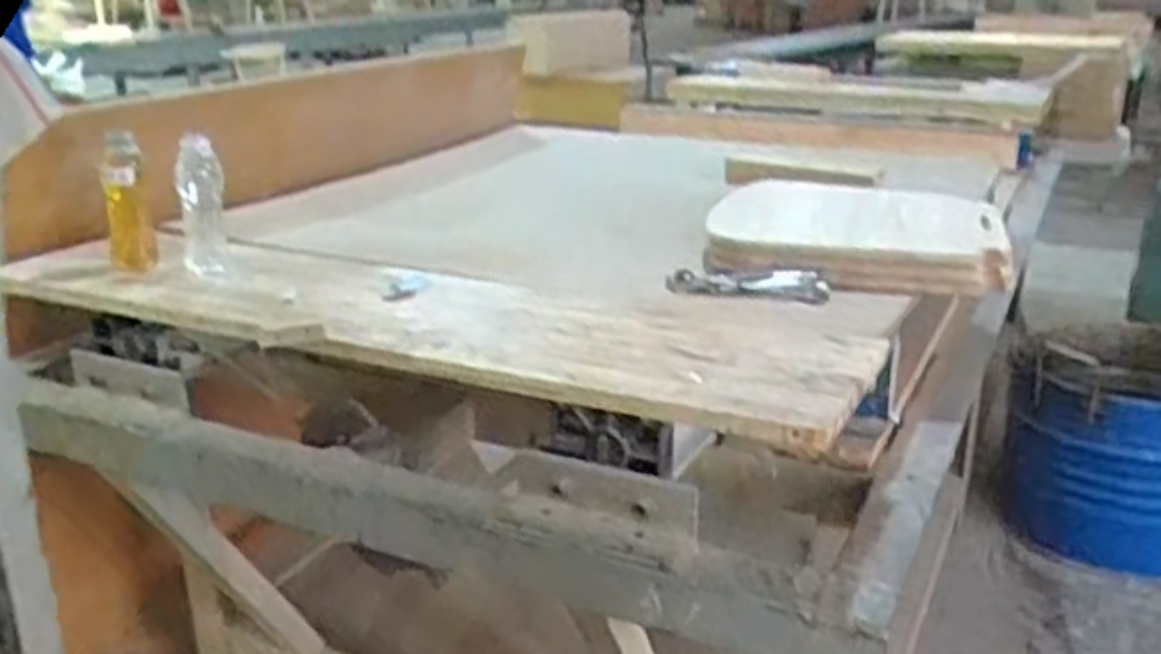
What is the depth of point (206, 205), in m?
1.429
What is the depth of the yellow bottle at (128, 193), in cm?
145.3
